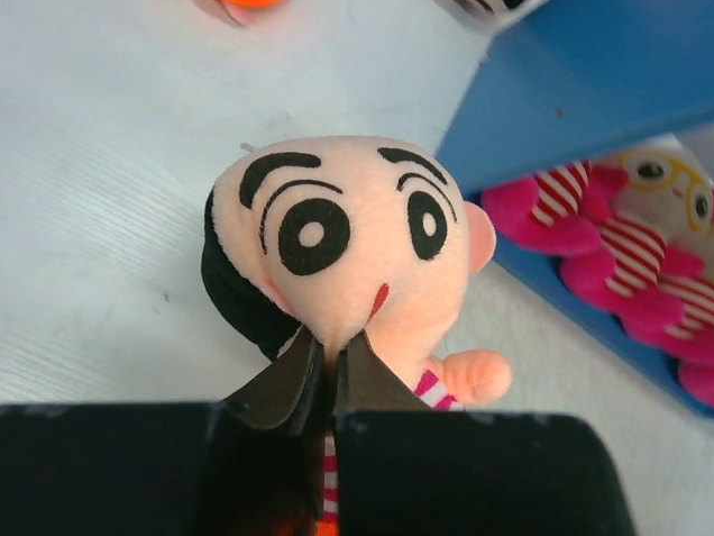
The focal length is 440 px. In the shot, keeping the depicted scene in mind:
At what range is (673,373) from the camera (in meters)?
0.526

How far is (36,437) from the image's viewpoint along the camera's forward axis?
0.105ft

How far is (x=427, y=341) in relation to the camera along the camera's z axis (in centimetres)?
15.5

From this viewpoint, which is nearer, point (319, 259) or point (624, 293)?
point (319, 259)

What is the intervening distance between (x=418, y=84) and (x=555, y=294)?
24.5cm

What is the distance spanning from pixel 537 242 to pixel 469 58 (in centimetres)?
19.0

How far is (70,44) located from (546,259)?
425 mm

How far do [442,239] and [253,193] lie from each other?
0.197ft

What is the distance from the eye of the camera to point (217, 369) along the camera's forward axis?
30.8 centimetres

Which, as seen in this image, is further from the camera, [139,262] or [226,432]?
[139,262]

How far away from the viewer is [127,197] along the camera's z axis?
288mm

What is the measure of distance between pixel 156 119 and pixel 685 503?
0.727 metres

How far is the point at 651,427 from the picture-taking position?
0.528 metres

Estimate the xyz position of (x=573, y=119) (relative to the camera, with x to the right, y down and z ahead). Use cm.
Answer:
(12.8, -8.8, 26.0)

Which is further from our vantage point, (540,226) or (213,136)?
(540,226)

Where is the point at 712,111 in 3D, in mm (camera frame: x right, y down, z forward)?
(153, -67, 190)

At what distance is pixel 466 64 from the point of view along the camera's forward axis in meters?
0.423

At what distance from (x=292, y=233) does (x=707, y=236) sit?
50.6 centimetres

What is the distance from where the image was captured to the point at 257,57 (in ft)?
1.089

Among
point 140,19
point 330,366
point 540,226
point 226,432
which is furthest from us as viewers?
point 540,226

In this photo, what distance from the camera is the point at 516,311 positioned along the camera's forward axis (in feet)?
1.436

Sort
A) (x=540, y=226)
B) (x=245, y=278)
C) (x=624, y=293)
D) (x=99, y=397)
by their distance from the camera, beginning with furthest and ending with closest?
(x=624, y=293) → (x=540, y=226) → (x=99, y=397) → (x=245, y=278)

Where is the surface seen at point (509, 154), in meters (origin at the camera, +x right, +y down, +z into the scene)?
(0.103, -0.077, 0.299)
